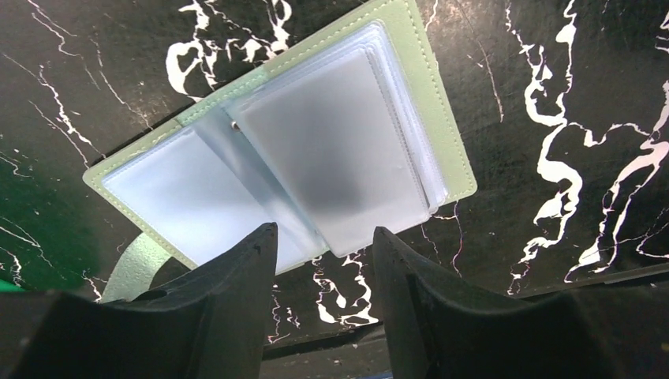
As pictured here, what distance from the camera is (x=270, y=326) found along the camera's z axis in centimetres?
24.9

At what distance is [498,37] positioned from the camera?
0.428ft

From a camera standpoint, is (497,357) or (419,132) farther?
(419,132)

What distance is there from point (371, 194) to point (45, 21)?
0.141 m

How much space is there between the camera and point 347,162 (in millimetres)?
149

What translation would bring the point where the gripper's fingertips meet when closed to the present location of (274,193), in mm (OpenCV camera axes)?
(-23, -18, 12)

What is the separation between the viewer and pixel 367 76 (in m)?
0.128

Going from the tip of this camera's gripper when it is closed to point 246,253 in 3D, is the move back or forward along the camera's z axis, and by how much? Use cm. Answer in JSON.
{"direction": "back", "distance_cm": 4.2}

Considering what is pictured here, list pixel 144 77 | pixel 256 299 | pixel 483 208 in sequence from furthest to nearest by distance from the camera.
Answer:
pixel 483 208 > pixel 144 77 > pixel 256 299

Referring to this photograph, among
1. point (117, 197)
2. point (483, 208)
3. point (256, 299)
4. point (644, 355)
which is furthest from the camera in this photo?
point (483, 208)

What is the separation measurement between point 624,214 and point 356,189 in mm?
164

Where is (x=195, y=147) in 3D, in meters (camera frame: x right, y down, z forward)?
(-0.057, -0.019, 0.145)

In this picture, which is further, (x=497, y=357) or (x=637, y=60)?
(x=637, y=60)

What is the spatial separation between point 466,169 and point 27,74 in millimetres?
188

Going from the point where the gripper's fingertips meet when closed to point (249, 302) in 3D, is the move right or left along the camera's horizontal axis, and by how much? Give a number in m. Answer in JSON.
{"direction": "left", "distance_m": 0.021}

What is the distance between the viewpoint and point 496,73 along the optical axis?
14.0 cm

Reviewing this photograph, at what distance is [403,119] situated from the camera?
0.462 feet

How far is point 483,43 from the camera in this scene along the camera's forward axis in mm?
132

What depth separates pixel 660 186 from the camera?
18.4 centimetres

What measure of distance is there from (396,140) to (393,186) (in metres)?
0.024

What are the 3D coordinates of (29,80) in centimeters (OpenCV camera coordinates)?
(-11.6, -4.3, 13.1)

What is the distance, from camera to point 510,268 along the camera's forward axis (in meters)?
0.222

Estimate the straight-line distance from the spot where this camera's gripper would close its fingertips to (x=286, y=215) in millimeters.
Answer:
28

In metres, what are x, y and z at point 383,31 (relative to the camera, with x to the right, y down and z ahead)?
(0.019, -0.057, 0.120)

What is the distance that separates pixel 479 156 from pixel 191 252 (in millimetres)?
154

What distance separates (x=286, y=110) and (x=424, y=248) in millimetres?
122
